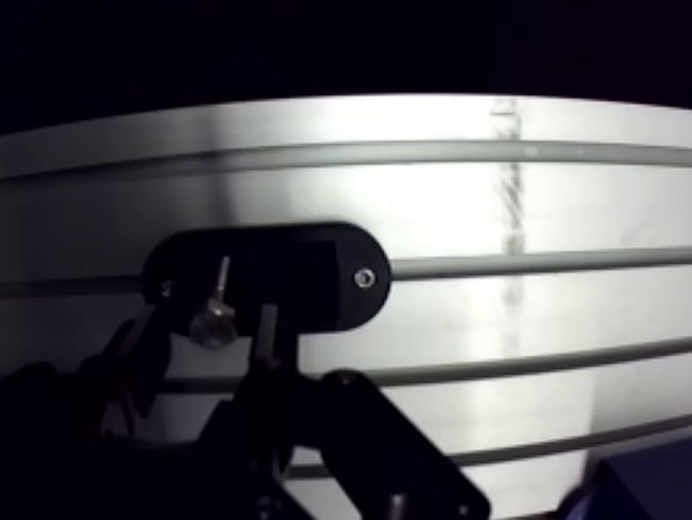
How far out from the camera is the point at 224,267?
20.0cm

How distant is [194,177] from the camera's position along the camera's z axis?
8.37 inches

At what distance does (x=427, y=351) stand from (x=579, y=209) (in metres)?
0.096

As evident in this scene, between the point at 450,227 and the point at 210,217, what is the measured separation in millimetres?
102

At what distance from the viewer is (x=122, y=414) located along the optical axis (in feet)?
0.407

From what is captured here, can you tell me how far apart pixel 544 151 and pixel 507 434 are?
13.8 cm

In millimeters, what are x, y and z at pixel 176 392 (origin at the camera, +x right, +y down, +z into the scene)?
(-79, 62, 234)

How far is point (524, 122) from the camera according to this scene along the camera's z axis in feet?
0.708

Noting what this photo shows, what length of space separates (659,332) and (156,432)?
0.261m

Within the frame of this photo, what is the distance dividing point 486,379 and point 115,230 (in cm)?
18.3

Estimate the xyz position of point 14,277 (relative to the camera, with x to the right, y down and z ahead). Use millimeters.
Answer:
(-157, 7, 216)

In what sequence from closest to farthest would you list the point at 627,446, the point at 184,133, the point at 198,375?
the point at 184,133
the point at 198,375
the point at 627,446

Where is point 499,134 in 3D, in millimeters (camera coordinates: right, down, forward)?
(66, -53, 216)

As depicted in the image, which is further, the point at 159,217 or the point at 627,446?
the point at 627,446

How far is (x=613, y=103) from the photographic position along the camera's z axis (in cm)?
21.6

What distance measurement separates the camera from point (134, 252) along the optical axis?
0.218 meters

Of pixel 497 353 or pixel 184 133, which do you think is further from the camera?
pixel 497 353

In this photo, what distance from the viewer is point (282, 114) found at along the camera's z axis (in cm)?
20.9

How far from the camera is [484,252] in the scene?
0.743ft

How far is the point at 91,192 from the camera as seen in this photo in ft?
0.692

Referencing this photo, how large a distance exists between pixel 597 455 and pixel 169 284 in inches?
9.46

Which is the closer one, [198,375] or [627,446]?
[198,375]

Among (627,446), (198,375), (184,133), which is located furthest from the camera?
(627,446)
